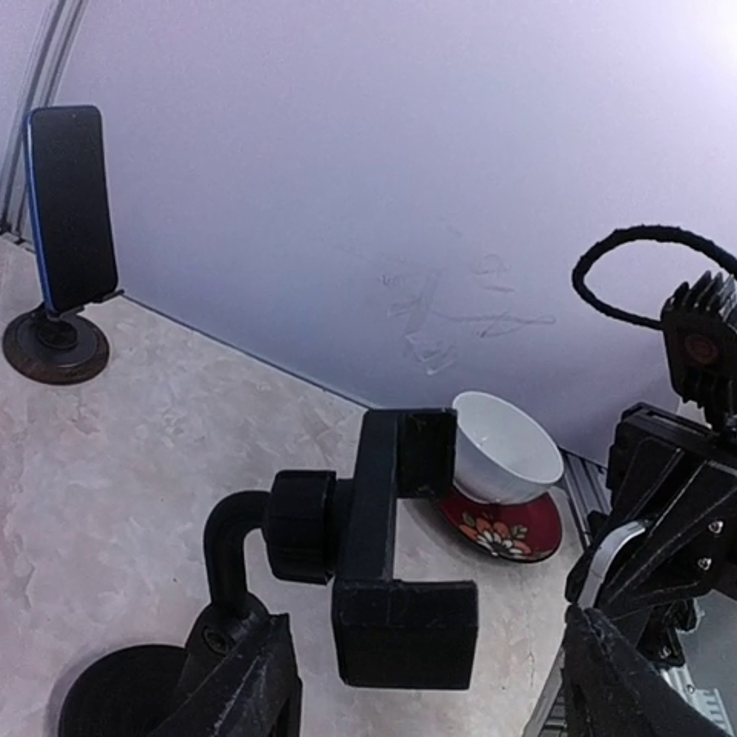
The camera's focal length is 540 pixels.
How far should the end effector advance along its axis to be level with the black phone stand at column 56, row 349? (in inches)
Along where the gripper points, the separation between its tips and the black phone stand at column 56, row 349 is 10.7 inches.
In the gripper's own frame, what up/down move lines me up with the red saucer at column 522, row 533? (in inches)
The up/down offset of the red saucer at column 522, row 533 from the tool axis, in the gripper's own frame, is 10.4 inches down.
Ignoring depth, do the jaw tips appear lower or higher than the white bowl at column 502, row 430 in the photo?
In the photo, the jaw tips appear lower than the white bowl at column 502, row 430.
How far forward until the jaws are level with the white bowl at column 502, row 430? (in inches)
The forward distance from the fingertips along the tool axis to the white bowl is 15.0 inches.
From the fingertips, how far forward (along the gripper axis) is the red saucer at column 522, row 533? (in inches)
The remaining forward travel before the fingers are even with the red saucer is 12.1 inches.
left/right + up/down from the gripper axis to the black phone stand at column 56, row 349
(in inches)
The alignment correction needed for the black phone stand at column 56, row 349 in the gripper's own frame is 11.4 inches left and 2.3 inches down.
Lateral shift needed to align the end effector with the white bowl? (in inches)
Lining my fingers up with the white bowl takes a sideways move of 3.1 inches right.
